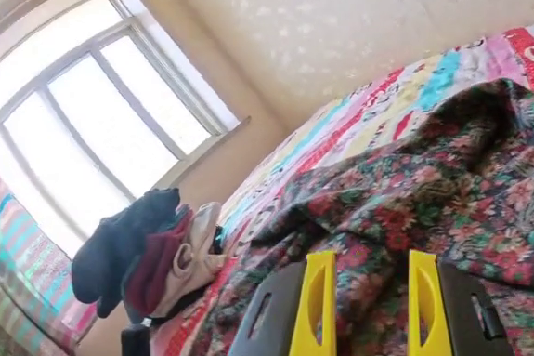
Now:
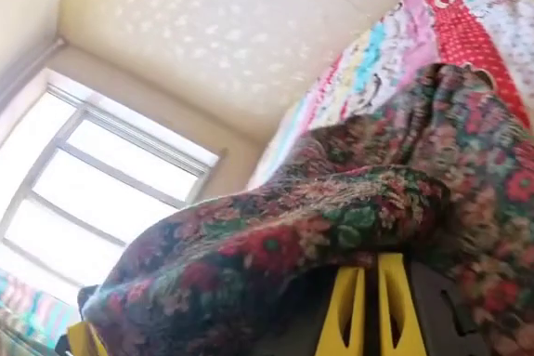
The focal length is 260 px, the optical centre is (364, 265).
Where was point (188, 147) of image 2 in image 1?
[213, 101]
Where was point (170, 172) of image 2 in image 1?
[186, 121]
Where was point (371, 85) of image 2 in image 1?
hidden
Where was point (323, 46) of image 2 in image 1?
[388, 53]
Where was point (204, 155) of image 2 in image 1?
[226, 116]
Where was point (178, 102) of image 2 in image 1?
[222, 54]
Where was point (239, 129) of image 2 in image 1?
[271, 103]
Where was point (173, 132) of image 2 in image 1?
[205, 81]
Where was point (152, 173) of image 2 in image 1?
[169, 115]
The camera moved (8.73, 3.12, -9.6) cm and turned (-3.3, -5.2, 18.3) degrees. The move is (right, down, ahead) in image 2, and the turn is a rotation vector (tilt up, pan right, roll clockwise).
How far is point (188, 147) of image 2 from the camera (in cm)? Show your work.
In image 1: (213, 101)
Lens distortion: too large to triangulate
Depth ≈ 166.6 cm
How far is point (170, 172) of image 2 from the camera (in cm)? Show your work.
In image 1: (186, 121)
Lens distortion: too large to triangulate
Depth ≈ 168.2 cm
